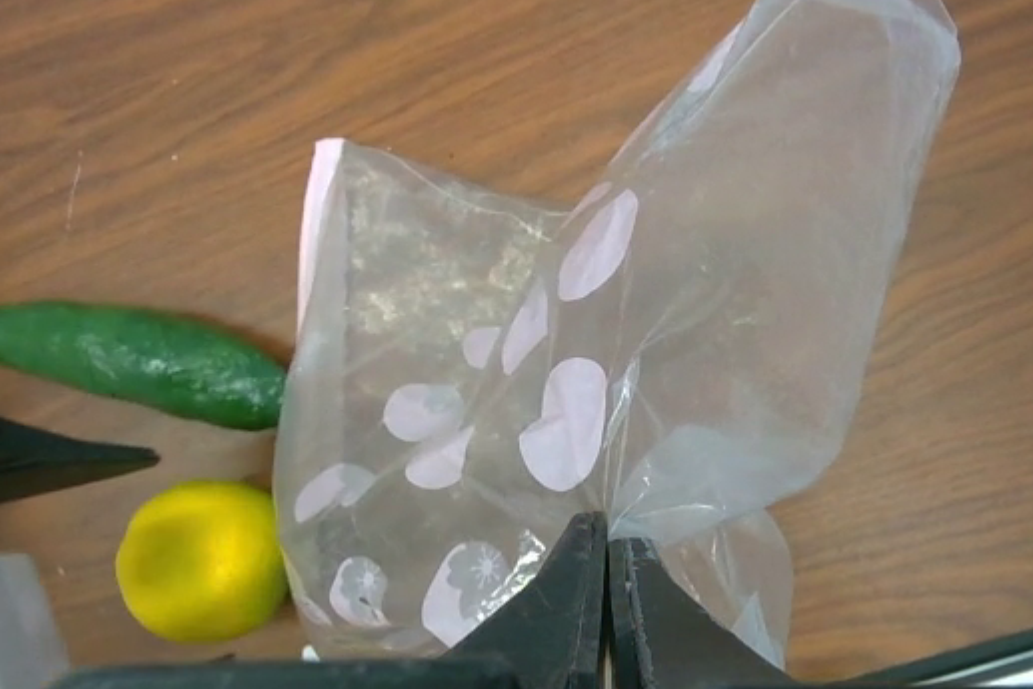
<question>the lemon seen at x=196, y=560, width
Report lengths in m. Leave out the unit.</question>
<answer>0.067</answer>
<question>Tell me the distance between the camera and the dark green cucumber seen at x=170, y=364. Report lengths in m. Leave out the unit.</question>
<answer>0.355</answer>
